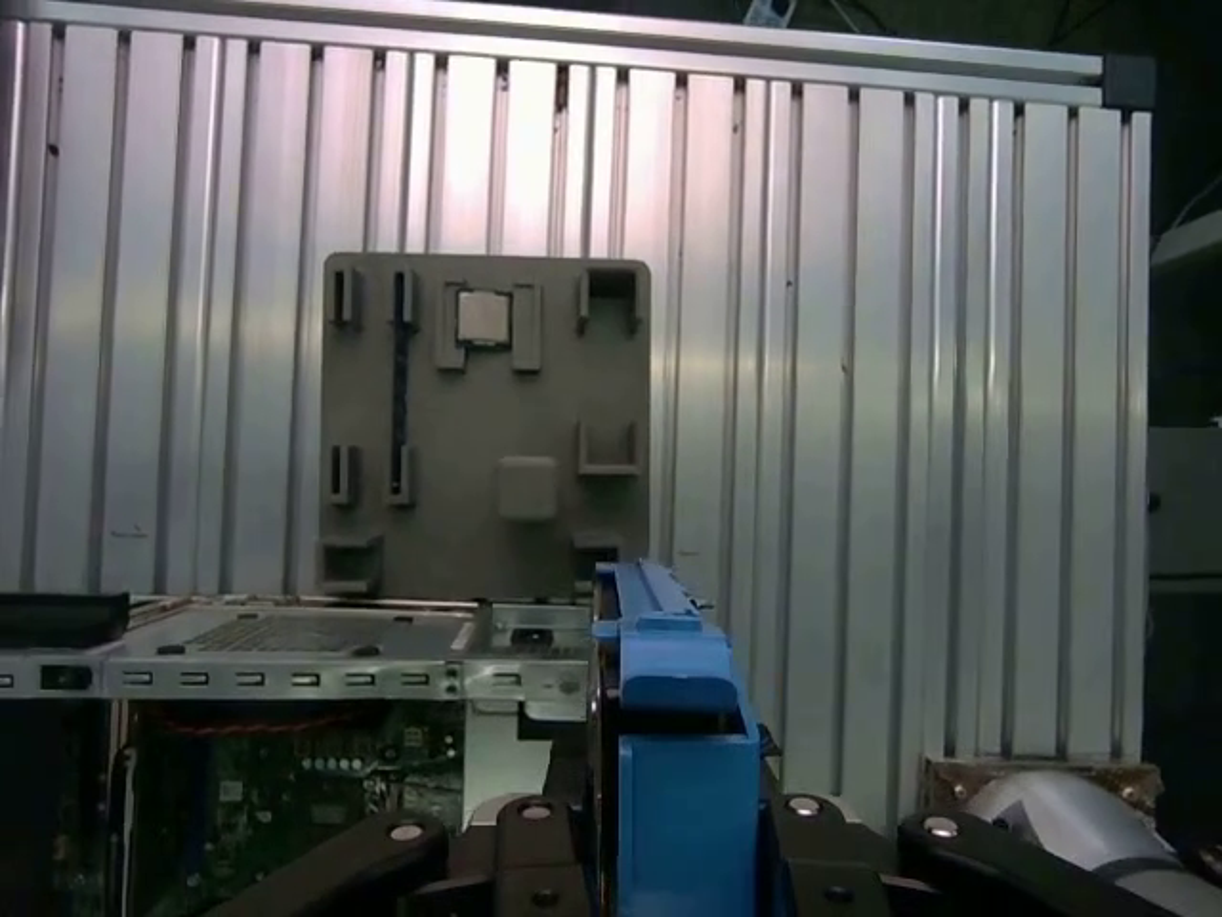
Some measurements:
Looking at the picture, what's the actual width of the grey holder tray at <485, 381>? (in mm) 204 millimetres
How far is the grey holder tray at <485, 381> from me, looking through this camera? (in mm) 483 millimetres
